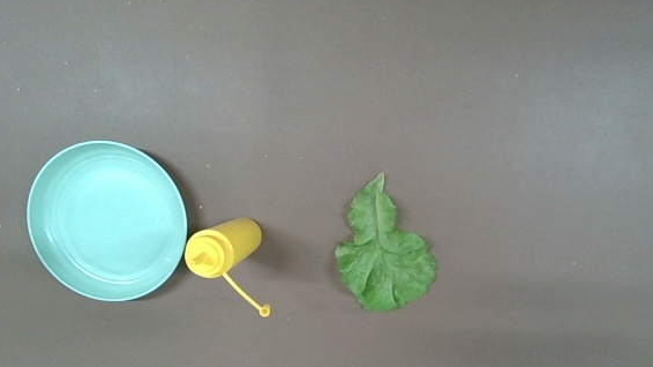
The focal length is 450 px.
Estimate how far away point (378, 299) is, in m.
0.57
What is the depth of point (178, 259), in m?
0.55
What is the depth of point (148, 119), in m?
0.55
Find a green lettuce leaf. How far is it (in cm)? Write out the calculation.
Location: (387, 267)
Edge pixels: (351, 208), (410, 302)
Size in pixels = √((410 - 351)² + (302 - 208)²) = 111 px
True size ≈ 14.1 cm
Distance = focal length × true size / size in pixels = 450 × 14.1 / 111 = 57.2 cm
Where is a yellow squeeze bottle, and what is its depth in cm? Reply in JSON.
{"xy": [218, 247], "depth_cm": 41.9}
